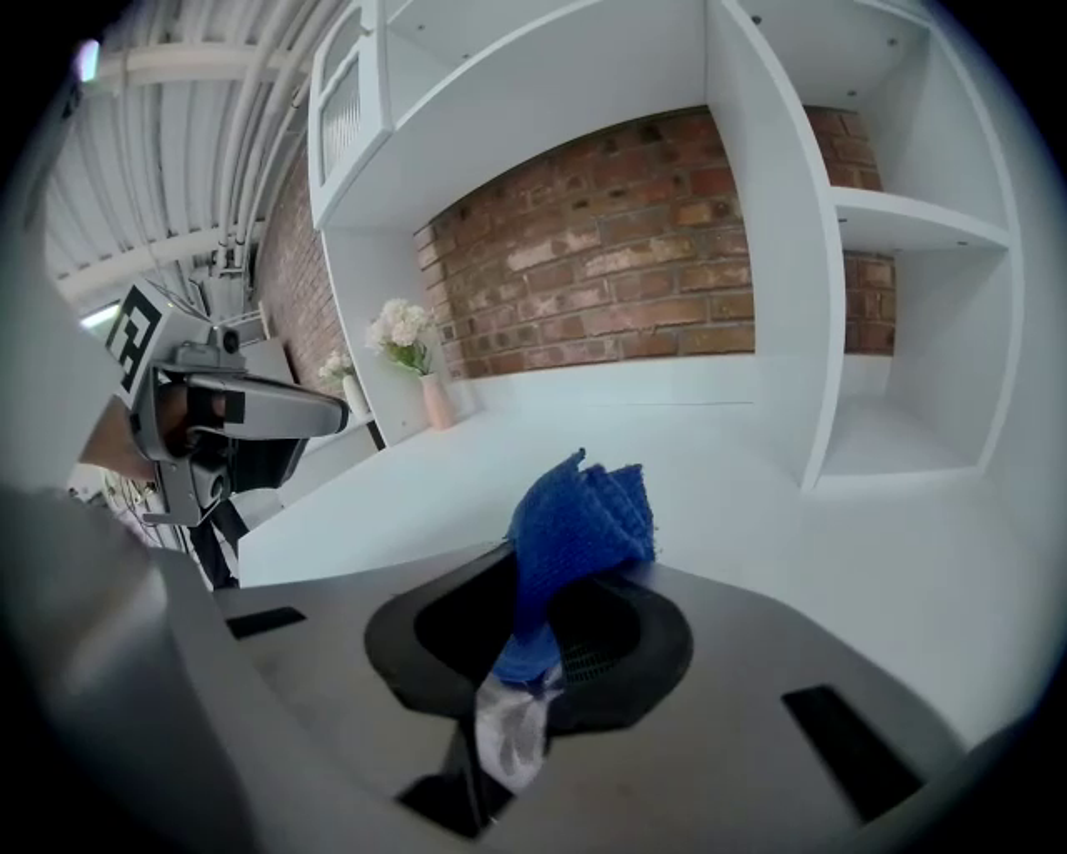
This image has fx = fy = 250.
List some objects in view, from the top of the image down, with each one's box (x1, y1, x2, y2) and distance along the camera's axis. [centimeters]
1. white flower bouquet: [367, 299, 430, 377], 40.5 cm
2. white flower bouquet: [318, 352, 355, 382], 98.9 cm
3. pink vase: [420, 374, 455, 430], 55.4 cm

